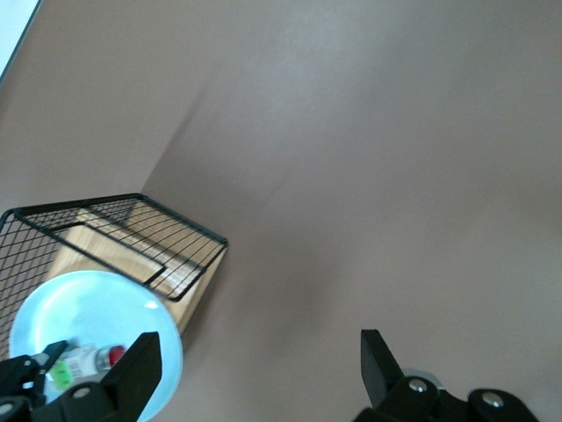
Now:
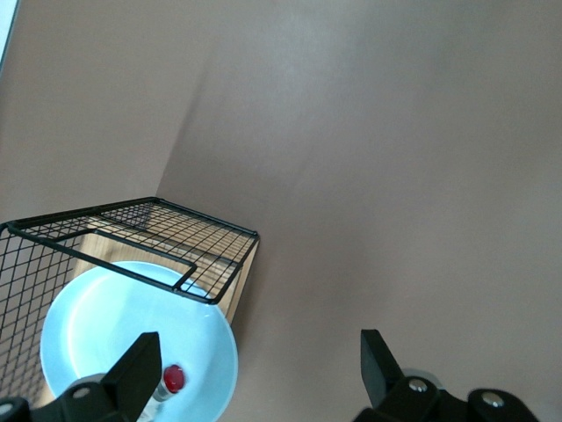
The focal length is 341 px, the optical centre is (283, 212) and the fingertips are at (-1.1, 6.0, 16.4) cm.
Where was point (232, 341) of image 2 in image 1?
[178, 341]
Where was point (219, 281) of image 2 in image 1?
[183, 282]
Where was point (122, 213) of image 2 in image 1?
[109, 207]
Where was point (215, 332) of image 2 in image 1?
[167, 332]
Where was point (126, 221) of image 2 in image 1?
[111, 217]
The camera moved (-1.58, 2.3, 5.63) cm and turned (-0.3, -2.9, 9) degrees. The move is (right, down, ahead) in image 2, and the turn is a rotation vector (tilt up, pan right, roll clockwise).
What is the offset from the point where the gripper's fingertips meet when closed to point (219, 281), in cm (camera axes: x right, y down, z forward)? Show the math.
In image 1: (183, 282)
Lens distortion: small
With the camera's turn undone = (183, 282) rotated by (0.3, 2.9, -9) degrees = (213, 293)
Shift in y = 293 - 281 = 12 px
Pixels from centre = 293 - 212 = 81 px
Depth = (focal length × move down - pixels from centre × move ahead) / shift = (341 × 2.3 - 81 × 5.63) / 12 = (784.3 - 456.03) / 12 = 328.27 / 12 = 27.4 cm
Right of the camera = (x - centre x) × depth / focal length = (219 - 283) × 27.4 / 341 = -5.1 cm
Down from the camera = (y - centre y) × depth / focal length = (281 - 212) × 27.4 / 341 = 5.5 cm
Offset = (right, down, depth) - fingertips = (-5.1, 5.5, 27.4) - (-1.1, 6.0, 16.4) = (-4.0, -0.5, 11.0) cm
Between the fingers? no
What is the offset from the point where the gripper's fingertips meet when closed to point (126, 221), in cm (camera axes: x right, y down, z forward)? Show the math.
In image 1: (111, 217)
Lens distortion: small
With the camera's turn undone = (111, 217) rotated by (0.3, 2.9, -9) degrees = (135, 240)
Shift in y = 240 - 221 = 19 px
Pixels from centre = 240 - 212 = 28 px
Depth = (focal length × move down - pixels from centre × move ahead) / shift = (341 × 2.3 - 28 × 5.63) / 19 = (784.3 - 157.64) / 19 = 626.66 / 19 = 33.0 cm
Right of the camera ≈ -15.3 cm
Down from the camera ≈ 0.9 cm
Offset = (right, down, depth) - fingertips = (-15.3, 0.9, 33.0) - (-1.1, 6.0, 16.4) = (-14.2, -5.1, 16.6) cm
Between the fingers? no
